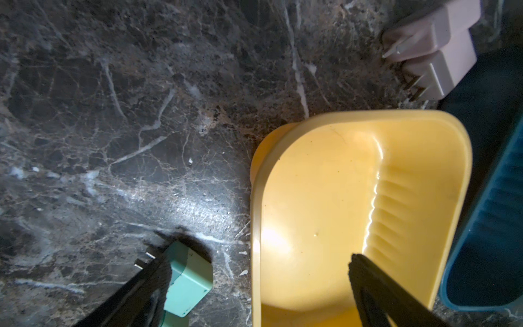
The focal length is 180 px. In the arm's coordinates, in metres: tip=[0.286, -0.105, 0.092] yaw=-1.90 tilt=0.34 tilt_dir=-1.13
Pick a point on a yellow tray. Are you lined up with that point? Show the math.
Yellow tray: pixel (360, 178)
Going straight down, the gripper lands at: (252, 247)
Gap right in the picture ~ 0.128 m
Gap up in the picture ~ 0.010 m
Picture right, in the arm's axes = (cos(yaw), sin(yaw)) = (cos(-1.90), sin(-1.90)) = (-0.323, -0.946)
Picture up, in the arm's axes = (-sin(yaw), cos(yaw)) = (0.946, -0.323)
Move = gap right * picture right + gap up * picture up = 0.128 * (-0.323, -0.946) + 0.010 * (0.946, -0.323) = (-0.032, -0.124) m
Target = tip + move = (0.286, -0.105) + (-0.032, -0.124) = (0.254, -0.229) m
Distance to move = sqrt((-0.032)**2 + (-0.124)**2) = 0.128 m
Lined up (within 0.02 m)? 0.128 >= 0.02, so no
